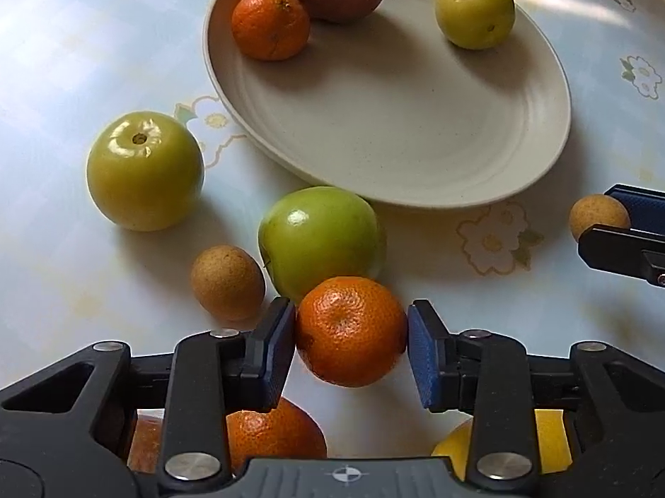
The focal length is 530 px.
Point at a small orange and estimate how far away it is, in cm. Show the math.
Pixel: (272, 24)
Edge pixels: (230, 24), (310, 24)
Apparent size = 310 - 230 = 80 px
Actual size ≈ 4.0 cm
Depth = focal length * actual size / apparent size = 530 * 4.0 / 80 = 26.5 cm
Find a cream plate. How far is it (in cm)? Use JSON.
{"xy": [429, 146], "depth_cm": 26.1}
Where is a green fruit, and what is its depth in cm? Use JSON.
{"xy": [475, 10], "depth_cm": 27.6}
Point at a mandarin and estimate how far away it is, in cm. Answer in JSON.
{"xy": [351, 330], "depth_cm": 13.9}
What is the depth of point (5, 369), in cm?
16.3
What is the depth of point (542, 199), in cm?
26.2
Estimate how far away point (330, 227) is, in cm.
18.2
